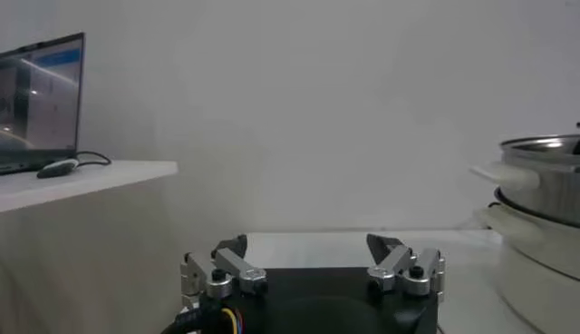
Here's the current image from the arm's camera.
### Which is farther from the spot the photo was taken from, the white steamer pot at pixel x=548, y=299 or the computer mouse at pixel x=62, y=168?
Between the white steamer pot at pixel x=548, y=299 and the computer mouse at pixel x=62, y=168, the greater distance from the camera belongs to the computer mouse.

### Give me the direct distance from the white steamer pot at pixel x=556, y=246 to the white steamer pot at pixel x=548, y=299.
The white steamer pot at pixel x=556, y=246 and the white steamer pot at pixel x=548, y=299 sit about 0.065 meters from each other.

